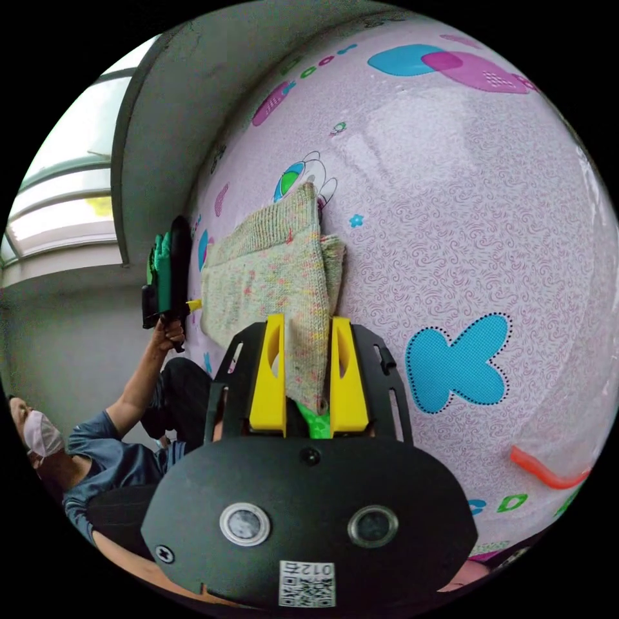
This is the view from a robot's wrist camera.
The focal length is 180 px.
Do you think the point at 186,372 or the point at 431,418 is closer to the camera?
point at 431,418
Is the point at 240,228 nearer than 10 cm to the camera or not? Reply YES or NO.
NO
Need to know the nearer one: the point at 238,178 or the point at 463,358.
point at 463,358
